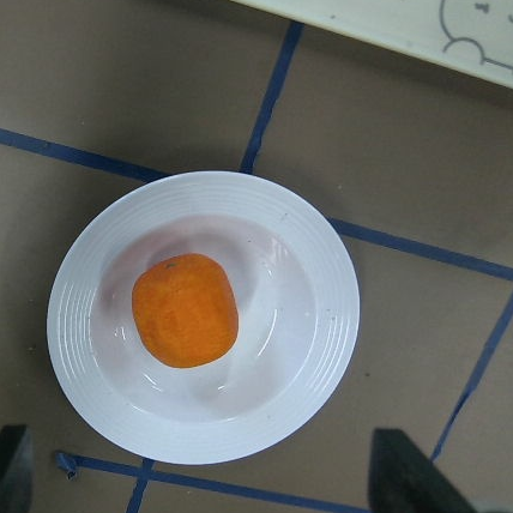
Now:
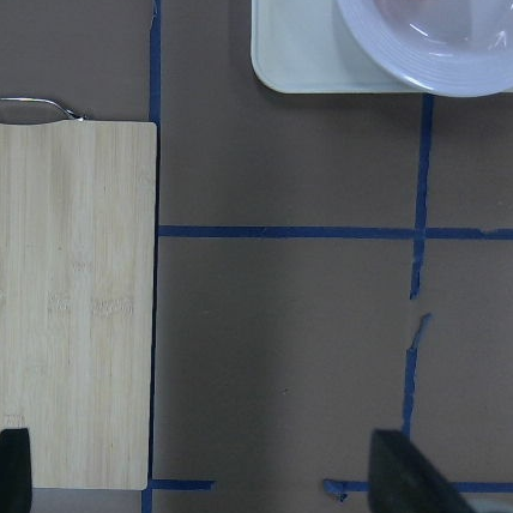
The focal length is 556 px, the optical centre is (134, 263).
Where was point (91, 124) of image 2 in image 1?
out of view
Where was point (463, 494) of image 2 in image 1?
[205, 491]
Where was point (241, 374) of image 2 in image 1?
out of view
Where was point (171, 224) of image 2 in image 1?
out of view
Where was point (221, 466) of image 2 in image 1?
out of view
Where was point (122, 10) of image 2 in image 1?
out of view
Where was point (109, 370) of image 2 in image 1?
out of view
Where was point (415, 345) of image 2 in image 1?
hidden
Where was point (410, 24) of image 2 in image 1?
out of view
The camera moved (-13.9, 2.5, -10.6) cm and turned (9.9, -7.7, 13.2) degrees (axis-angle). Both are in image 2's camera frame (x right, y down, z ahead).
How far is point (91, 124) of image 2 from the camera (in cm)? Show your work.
Match in image 1: out of view, so can't triangulate
Depth by eye ≈ 48.5 cm
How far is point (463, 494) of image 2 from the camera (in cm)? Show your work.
Match in image 1: (205, 491)
Lens distortion: small
Corrected for the turn = (205, 491) rotated by (-9.9, 7.7, -13.2) degrees = (362, 588)
Shift in x = 362 - 463 = -101 px
Pixels from centre = 362 - 134 = 228 px
Depth = (focal length * move right - pixels from centre * move ahead) / shift = (556 * (-13.9) - 228 * (-10.6)) / (-101) = (-7728.4 - (-2416.8)) / (-101) = -5311.6 / (-101) = 52.6 cm
